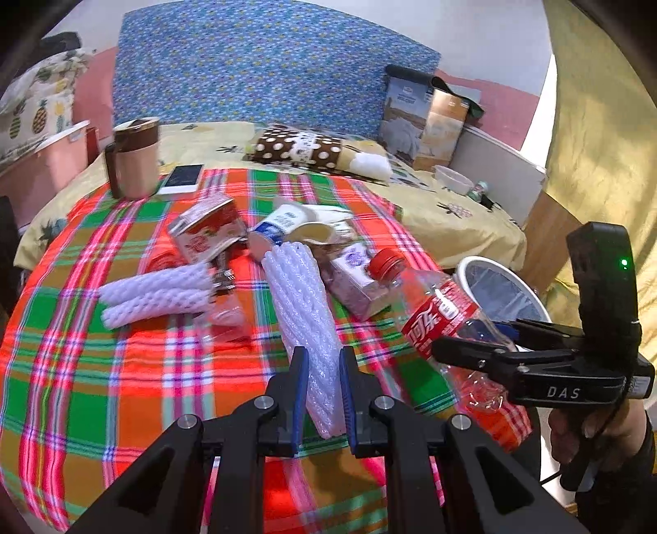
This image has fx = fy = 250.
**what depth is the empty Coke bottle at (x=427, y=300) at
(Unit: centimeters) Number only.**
16.6

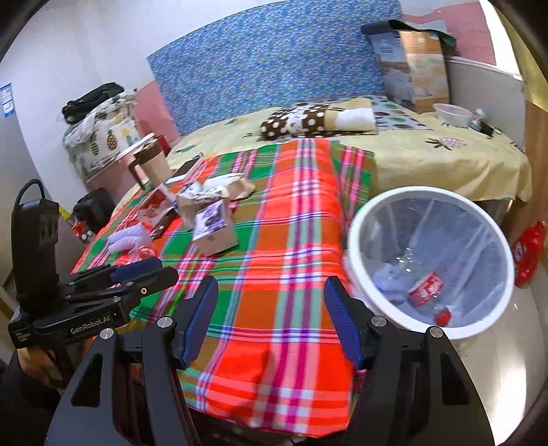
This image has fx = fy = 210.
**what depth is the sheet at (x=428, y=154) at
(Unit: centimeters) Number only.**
47.3

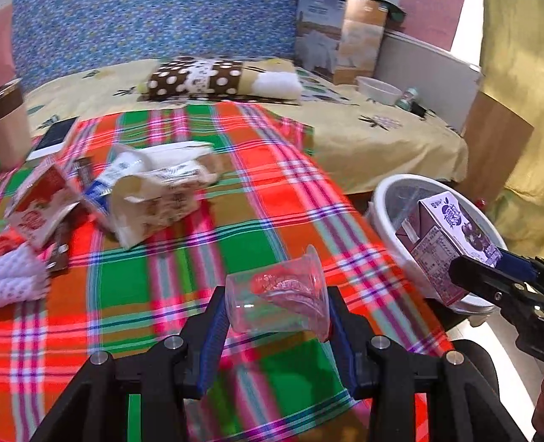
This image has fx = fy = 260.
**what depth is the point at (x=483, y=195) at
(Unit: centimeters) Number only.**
83.1

